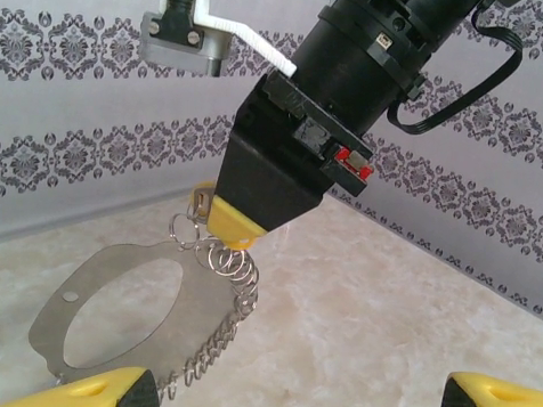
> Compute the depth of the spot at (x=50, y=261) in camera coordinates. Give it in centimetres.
50.5
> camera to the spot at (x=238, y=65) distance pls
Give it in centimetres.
71.3
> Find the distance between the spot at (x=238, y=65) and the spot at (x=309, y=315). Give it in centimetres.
40.9
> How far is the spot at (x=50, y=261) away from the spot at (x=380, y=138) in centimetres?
57.1
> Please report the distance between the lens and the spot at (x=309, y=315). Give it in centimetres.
51.2
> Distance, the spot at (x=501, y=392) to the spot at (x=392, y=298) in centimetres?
52.0
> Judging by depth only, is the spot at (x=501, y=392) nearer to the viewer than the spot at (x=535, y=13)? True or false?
true
